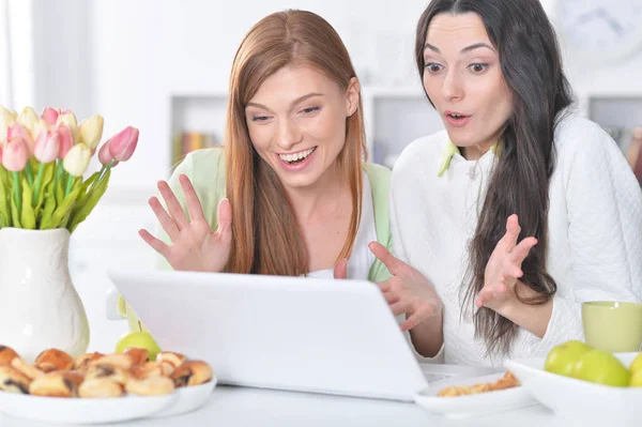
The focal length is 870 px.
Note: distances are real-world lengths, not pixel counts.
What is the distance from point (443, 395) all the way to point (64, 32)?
13.0ft

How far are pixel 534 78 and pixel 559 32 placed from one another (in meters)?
1.39

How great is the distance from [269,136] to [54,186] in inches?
25.3

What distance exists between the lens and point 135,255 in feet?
13.3

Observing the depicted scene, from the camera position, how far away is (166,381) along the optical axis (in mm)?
1148

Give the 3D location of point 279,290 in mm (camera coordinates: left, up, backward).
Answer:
(54, -101, -1141)

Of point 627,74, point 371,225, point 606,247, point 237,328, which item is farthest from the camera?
point 627,74

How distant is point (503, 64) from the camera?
174cm

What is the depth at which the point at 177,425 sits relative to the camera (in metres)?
1.15

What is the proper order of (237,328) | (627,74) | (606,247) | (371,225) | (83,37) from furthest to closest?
1. (83,37)
2. (627,74)
3. (371,225)
4. (606,247)
5. (237,328)

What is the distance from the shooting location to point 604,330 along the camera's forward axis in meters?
1.26

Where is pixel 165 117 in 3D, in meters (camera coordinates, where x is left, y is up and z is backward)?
(0.83, 0.51, -4.61)

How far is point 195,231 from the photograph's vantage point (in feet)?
5.70

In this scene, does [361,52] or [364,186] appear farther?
[361,52]

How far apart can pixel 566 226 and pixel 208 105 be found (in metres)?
3.00

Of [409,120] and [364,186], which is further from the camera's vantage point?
[409,120]

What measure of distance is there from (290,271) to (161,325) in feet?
2.55

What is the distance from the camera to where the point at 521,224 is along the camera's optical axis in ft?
5.99

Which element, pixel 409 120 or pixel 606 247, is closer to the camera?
pixel 606 247

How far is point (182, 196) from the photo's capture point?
210 cm

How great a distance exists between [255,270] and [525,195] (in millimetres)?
667

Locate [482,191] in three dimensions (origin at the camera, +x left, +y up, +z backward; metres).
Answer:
(-0.35, 0.05, -1.90)

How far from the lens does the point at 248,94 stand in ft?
6.26
